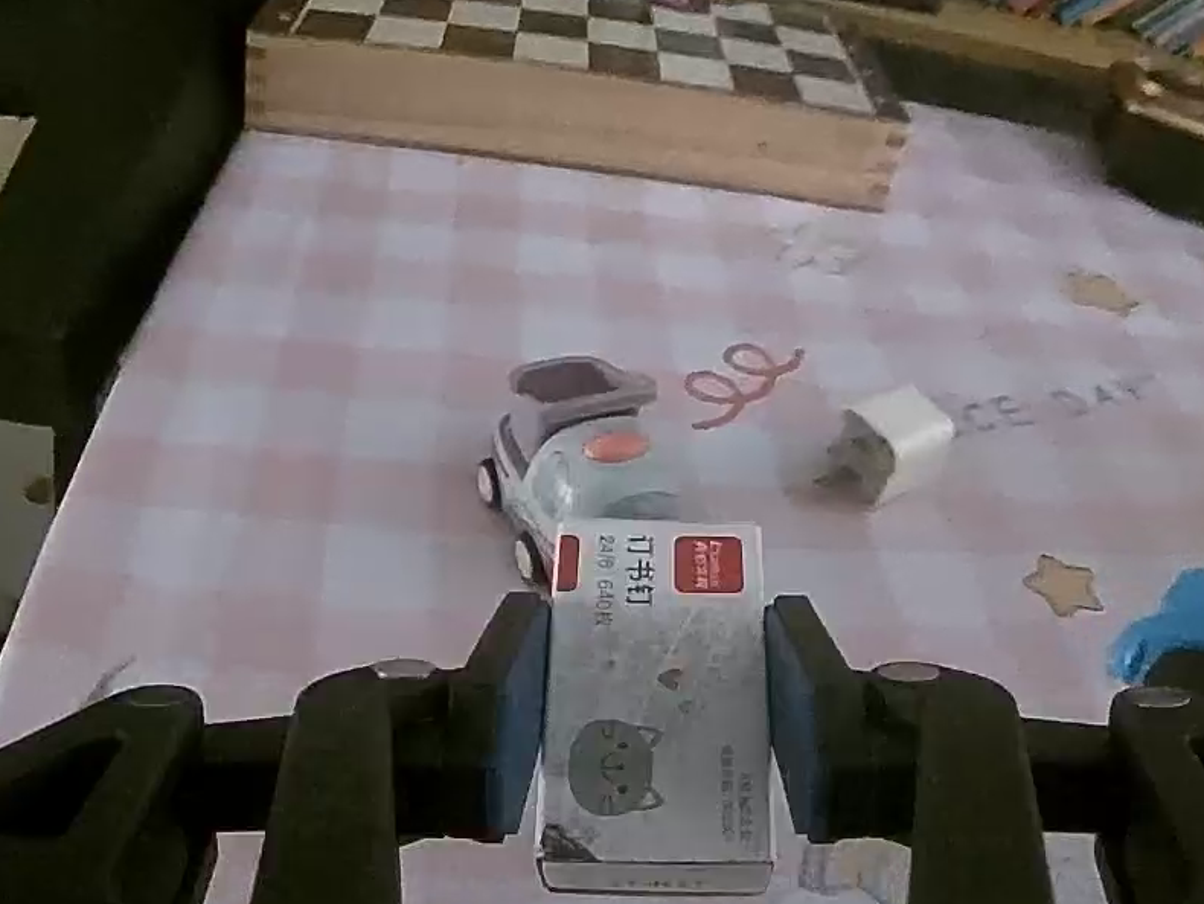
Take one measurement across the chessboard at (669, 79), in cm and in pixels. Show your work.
True size ≈ 28.5 cm
Edges: (253, 25), (903, 110)
Size in the image = sqrt((903 - 253)^2 + (110 - 25)^2) = 656 px
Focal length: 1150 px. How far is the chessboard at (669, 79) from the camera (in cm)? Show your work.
Distance from the camera = focal length * true size / size in the image = 1150 * 28.5 / 656 = 50.0 cm
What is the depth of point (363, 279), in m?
0.397
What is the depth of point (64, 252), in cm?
35.2
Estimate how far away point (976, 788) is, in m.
0.079
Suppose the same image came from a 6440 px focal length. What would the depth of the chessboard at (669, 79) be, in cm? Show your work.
Distance from the camera = focal length * true size / size in the image = 6440 * 28.5 / 656 = 279.8 cm
